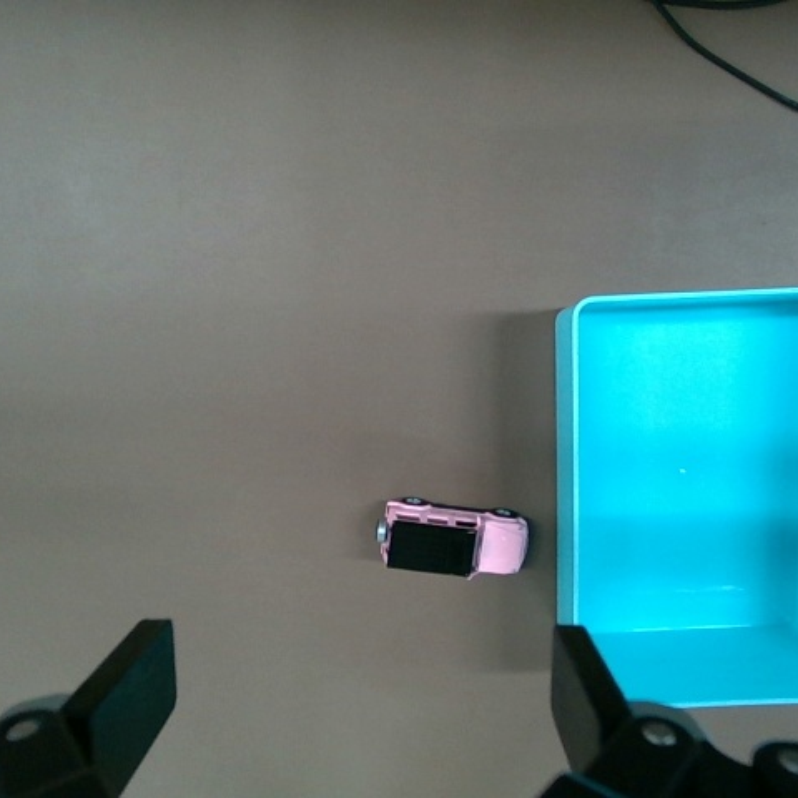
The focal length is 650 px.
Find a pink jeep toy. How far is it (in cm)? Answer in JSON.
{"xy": [424, 536], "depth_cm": 52.9}
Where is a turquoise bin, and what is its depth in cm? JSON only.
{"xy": [733, 419], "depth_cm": 55.8}
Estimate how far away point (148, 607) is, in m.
0.587
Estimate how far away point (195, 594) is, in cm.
58.5
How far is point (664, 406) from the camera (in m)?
0.557
